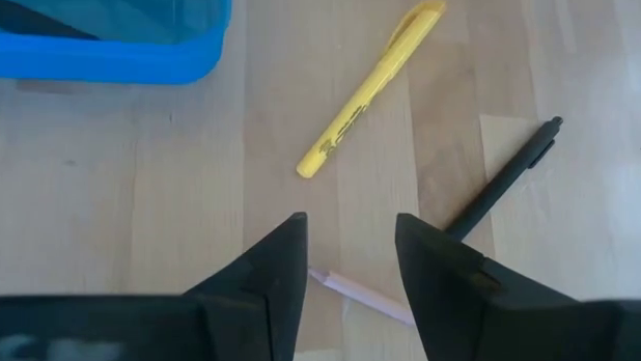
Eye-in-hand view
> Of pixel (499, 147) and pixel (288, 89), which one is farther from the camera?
pixel (499, 147)
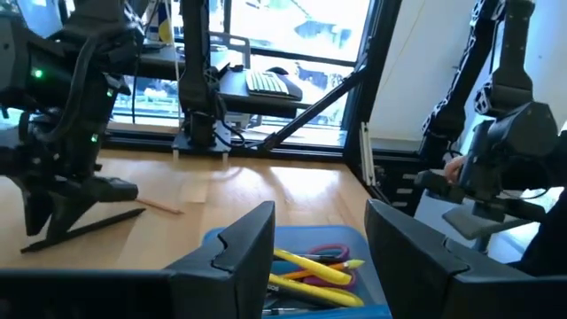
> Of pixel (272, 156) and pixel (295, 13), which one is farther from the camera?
pixel (295, 13)
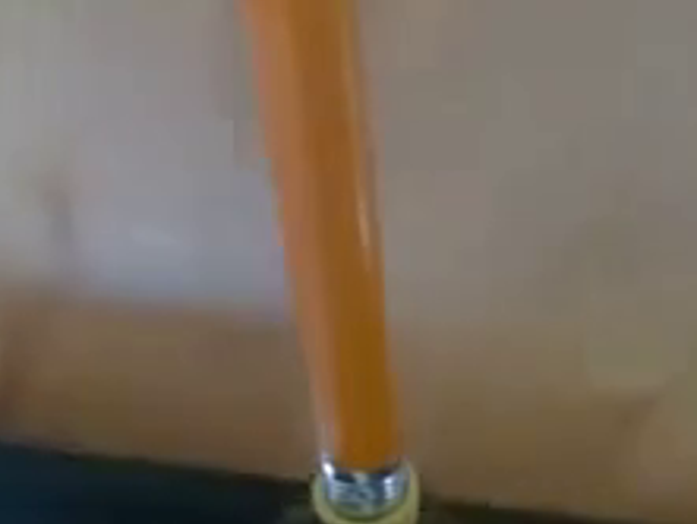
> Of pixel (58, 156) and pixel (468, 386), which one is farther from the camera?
pixel (468, 386)
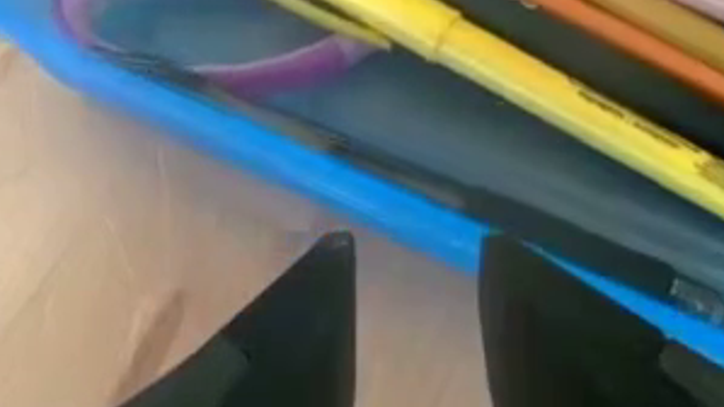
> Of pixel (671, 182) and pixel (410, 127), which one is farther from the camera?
pixel (410, 127)
